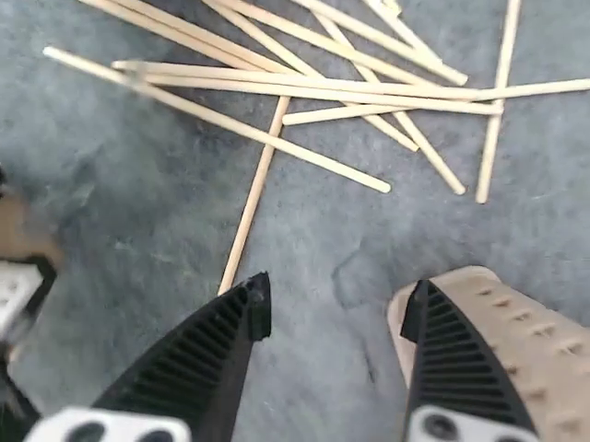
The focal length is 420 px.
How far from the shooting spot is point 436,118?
0.814 ft

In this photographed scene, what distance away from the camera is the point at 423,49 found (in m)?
0.241

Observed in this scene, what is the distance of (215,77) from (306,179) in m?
0.076

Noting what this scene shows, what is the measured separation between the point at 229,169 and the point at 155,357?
0.157 meters

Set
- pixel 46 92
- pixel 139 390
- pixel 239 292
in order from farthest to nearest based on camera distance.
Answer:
pixel 46 92 → pixel 239 292 → pixel 139 390

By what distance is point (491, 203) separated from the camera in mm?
259

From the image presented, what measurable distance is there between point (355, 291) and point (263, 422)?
0.339 ft

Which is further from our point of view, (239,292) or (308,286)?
(308,286)

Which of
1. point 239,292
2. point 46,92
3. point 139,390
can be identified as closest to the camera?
point 139,390

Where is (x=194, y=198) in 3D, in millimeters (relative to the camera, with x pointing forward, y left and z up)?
(239, 55, 11)

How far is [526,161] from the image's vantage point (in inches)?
10.19

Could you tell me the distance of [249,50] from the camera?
0.231 metres

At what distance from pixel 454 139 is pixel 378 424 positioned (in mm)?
189

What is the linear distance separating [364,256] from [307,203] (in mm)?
49

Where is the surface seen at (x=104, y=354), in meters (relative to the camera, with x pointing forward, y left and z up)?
(0.256, 0.113, -0.084)

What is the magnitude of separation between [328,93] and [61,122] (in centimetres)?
14.9

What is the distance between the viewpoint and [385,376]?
0.891 ft

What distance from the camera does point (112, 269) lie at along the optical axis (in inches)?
9.68

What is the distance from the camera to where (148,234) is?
0.240 meters

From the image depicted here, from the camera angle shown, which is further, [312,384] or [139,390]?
[312,384]

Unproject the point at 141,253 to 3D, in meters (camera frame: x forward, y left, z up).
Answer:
(0.242, 0.086, -0.021)

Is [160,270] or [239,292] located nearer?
[239,292]

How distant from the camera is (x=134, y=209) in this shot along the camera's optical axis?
0.237m
